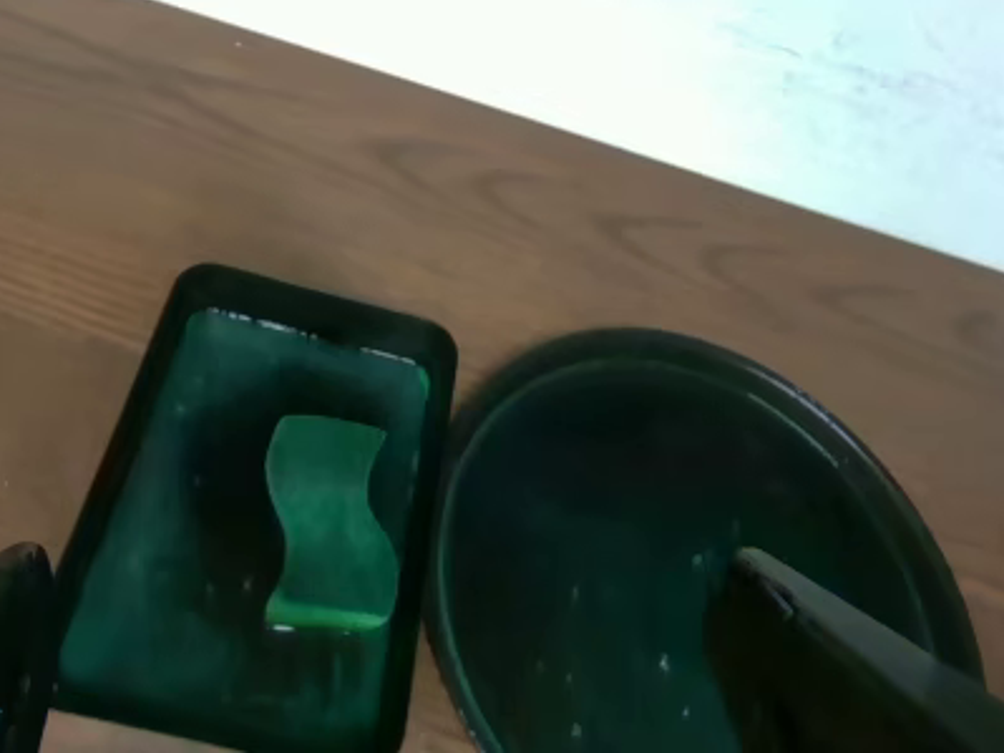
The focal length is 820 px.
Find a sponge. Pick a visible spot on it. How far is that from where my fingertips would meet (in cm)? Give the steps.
Where the fingertips would meet: pixel (378, 590), depth ≈ 9.5 cm
Sponge: pixel (338, 577), depth ≈ 43.7 cm
Ahead = object depth - fingertip depth = 43.7 - 9.5 = 34.2 cm
Right of the fingertips ≈ -2.5 cm
Down from the fingertips ≈ 11.4 cm
Total distance = √(ahead² + right² + down²) = √(34.2² + (-2.5)² + 11.4²) = 36.1 cm
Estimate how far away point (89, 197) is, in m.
0.58
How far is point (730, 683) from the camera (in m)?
0.09
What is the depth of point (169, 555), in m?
0.45
